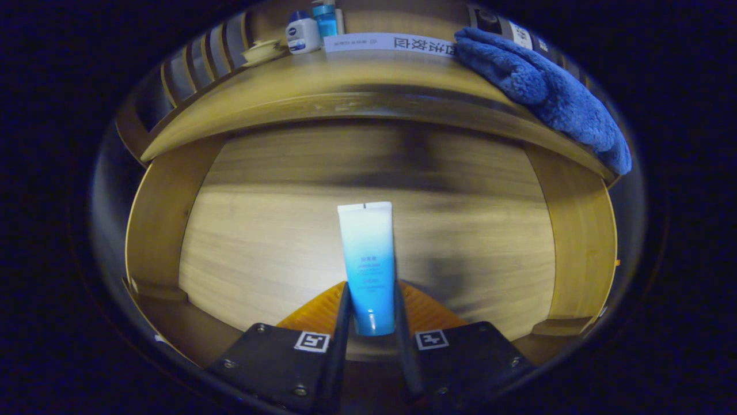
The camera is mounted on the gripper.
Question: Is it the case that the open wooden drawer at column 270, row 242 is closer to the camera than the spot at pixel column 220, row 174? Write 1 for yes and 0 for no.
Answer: 1

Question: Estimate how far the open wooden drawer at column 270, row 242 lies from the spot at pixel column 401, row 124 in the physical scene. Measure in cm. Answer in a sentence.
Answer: The distance of the spot at pixel column 401, row 124 from the open wooden drawer at column 270, row 242 is about 23.0 cm.

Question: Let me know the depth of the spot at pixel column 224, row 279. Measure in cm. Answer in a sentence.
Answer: The distance from the camera to the spot at pixel column 224, row 279 is 16.2 cm.

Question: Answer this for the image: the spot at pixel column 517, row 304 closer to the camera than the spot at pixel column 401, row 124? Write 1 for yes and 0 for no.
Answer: 1

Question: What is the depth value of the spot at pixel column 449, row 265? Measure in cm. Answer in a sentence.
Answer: The scene depth at the spot at pixel column 449, row 265 is 16.1 cm.

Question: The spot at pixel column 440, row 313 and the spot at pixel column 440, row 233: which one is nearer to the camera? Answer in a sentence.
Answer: The spot at pixel column 440, row 313 and the spot at pixel column 440, row 233 differ in depth, and the closer of them is the spot at pixel column 440, row 313.

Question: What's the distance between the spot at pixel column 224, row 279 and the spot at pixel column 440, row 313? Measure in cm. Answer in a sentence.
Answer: In the real scene, the spot at pixel column 224, row 279 and the spot at pixel column 440, row 313 are separated by 23.2 cm, point to point.

